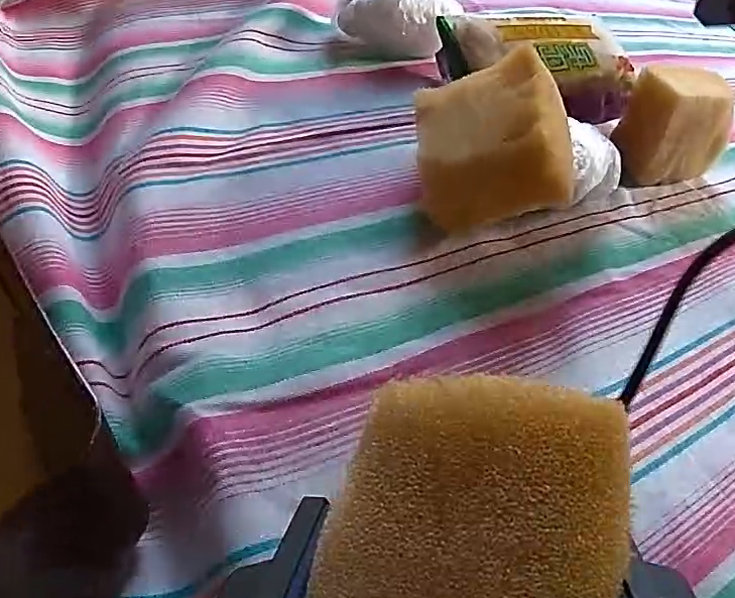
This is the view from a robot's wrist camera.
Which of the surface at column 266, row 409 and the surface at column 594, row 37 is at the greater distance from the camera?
surface at column 594, row 37
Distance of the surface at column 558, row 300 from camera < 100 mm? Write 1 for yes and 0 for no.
0
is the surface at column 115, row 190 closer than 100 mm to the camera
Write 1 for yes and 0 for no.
0
